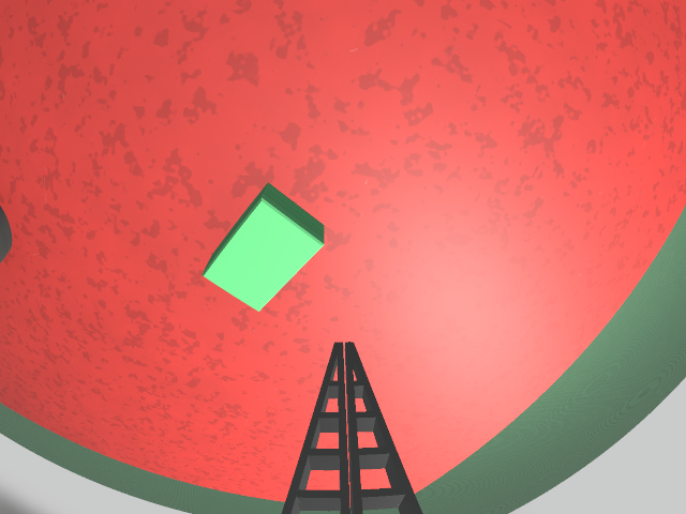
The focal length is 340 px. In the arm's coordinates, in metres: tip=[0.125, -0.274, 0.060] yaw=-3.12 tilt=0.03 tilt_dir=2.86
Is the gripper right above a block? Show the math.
Block: at (265, 248)
Spot straight below the gripper: (338, 270)
Gap right in the picture ≈ -0.039 m
Gap up in the picture ≈ 0.031 m
Picture right, in the arm's axes = (cos(yaw), sin(yaw)) = (cos(-3.12), sin(-3.12)) = (-1.000, -0.022)
Picture up, in the arm's axes = (-sin(yaw), cos(yaw)) = (0.022, -1.000)
Move = gap right × picture right + gap up × picture up = -0.039 × (-1.000, -0.022) + 0.031 × (0.022, -1.000) = (0.040, -0.030) m
New position = tip + move = (0.125, -0.274) + (0.040, -0.030) = (0.165, -0.304) m
Length of the move = √(0.040² + (-0.030)²) = 0.050 m
Lined up (within 0.02 m)? 0.050 ≥ 0.02, so no
